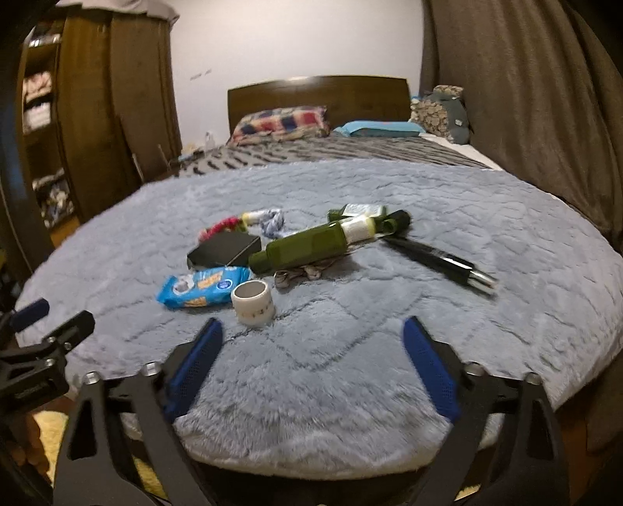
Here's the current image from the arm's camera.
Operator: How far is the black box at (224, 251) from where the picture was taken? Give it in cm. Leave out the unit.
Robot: 27.5
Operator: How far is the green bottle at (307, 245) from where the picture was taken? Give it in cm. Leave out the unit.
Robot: 22.8
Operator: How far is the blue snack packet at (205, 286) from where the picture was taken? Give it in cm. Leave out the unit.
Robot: 22.3
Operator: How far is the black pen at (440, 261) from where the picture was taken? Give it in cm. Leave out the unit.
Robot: 21.7
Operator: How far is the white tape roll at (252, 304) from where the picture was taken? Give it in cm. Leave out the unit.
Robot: 18.4
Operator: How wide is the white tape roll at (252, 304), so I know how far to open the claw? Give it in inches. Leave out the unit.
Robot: 1.3
